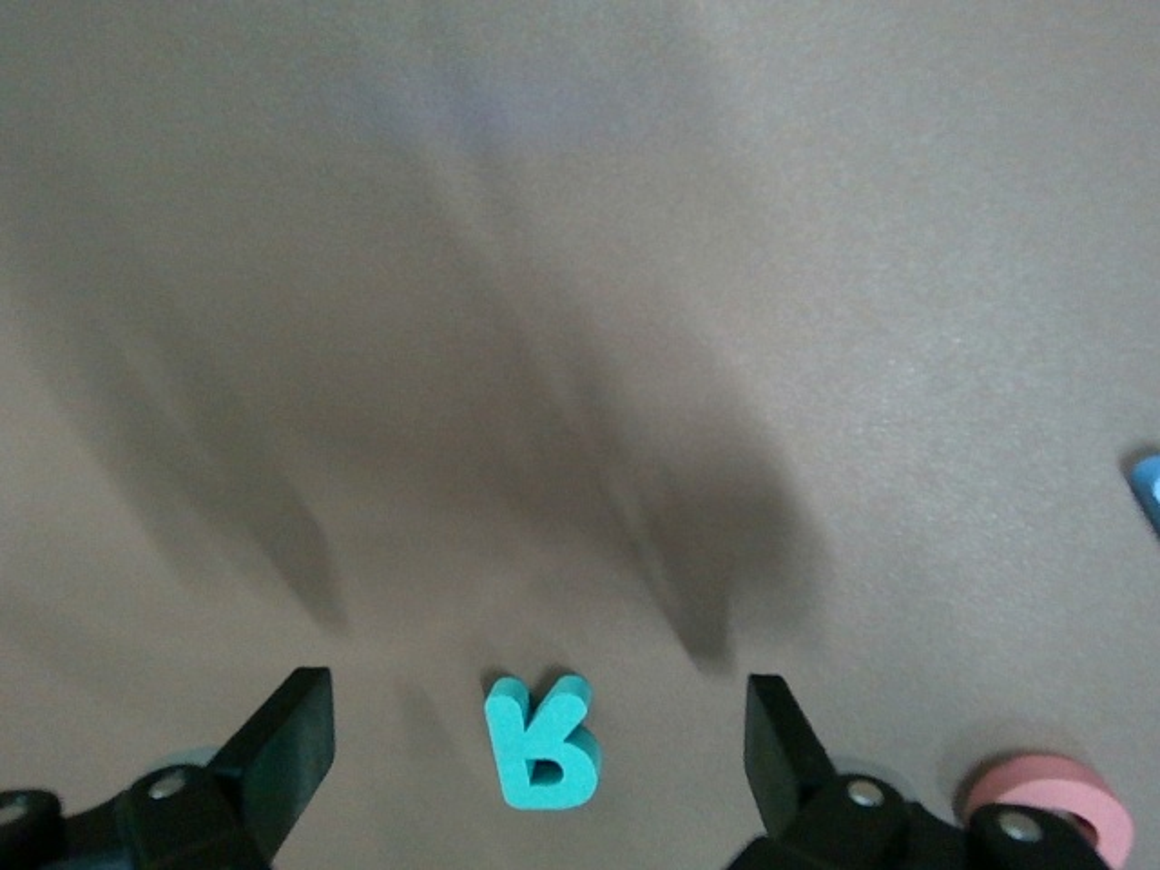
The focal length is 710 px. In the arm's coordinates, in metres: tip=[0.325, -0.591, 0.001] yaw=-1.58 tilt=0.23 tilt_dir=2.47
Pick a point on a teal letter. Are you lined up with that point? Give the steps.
Teal letter: pixel (541, 744)
Going straight down, the gripper lands at: (546, 694)
Error right in the picture ≈ -0.002 m
Error up in the picture ≈ -0.014 m
Picture right, in the arm's axes = (cos(yaw), sin(yaw)) = (cos(-1.58), sin(-1.58)) = (-0.009, -1.000)
Picture up, in the arm's axes = (-sin(yaw), cos(yaw)) = (1.000, -0.009)
Move = error right * picture right + error up * picture up = -0.002 * (-0.009, -1.000) + (-0.014) * (1.000, -0.009) = (-0.014, 0.002) m
Goal = tip + move = (0.325, -0.591) + (-0.014, 0.002) = (0.311, -0.589) m
Length of the move = sqrt((-0.014)^2 + 0.002^2) = 0.014 m
Lined up (within 0.02 m)? 0.014 < 0.02, so yes
